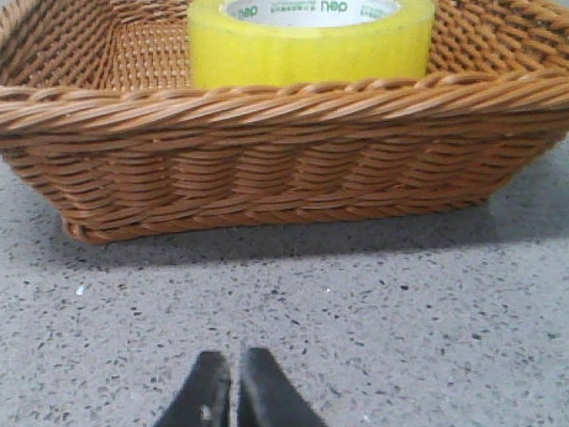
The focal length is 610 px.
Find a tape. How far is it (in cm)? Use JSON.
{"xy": [278, 33], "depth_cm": 23.9}
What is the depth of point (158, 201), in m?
0.223
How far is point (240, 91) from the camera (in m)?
0.186
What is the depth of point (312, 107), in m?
0.182
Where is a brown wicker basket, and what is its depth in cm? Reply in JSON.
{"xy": [435, 137], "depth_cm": 20.3}
